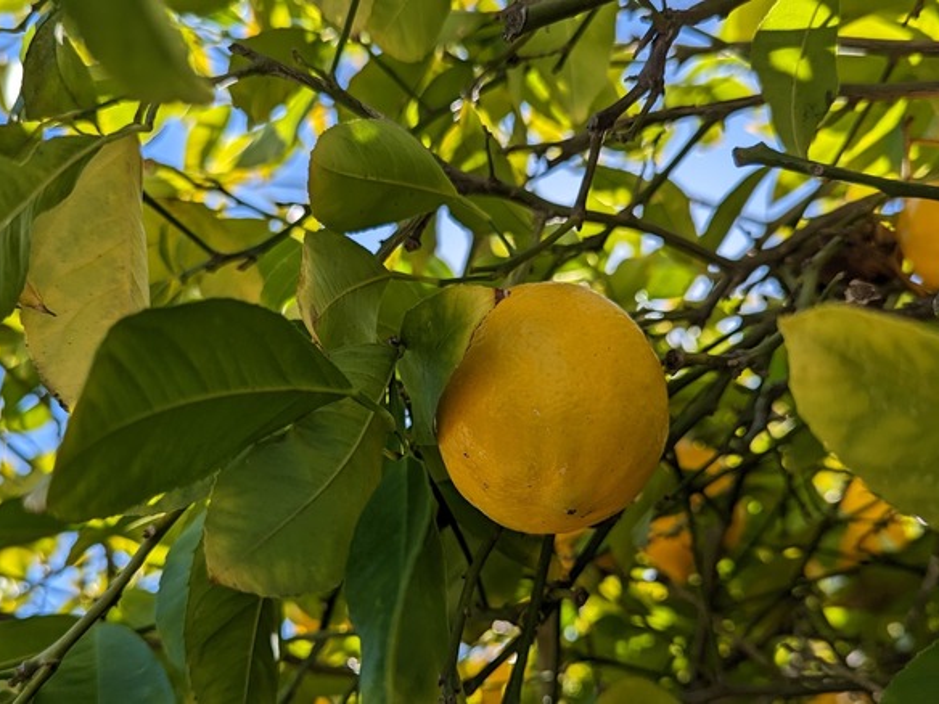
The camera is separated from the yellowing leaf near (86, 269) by 0.50 metres.
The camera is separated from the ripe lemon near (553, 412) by 0.50 metres.
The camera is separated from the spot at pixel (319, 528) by 0.49 metres.
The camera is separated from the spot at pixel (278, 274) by 0.65 metres.
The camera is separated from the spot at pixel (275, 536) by 0.48 metres.
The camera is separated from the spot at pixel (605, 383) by 0.50 metres.
